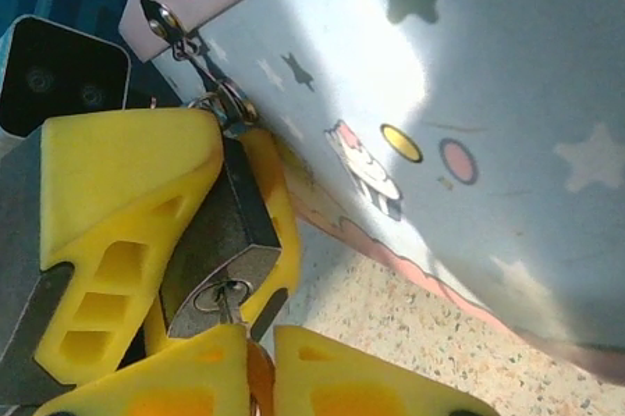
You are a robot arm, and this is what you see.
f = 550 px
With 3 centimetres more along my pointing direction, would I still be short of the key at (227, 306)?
no

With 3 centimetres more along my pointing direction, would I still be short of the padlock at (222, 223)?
no

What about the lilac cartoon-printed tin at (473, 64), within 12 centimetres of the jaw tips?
yes

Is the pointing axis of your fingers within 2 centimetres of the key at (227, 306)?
yes

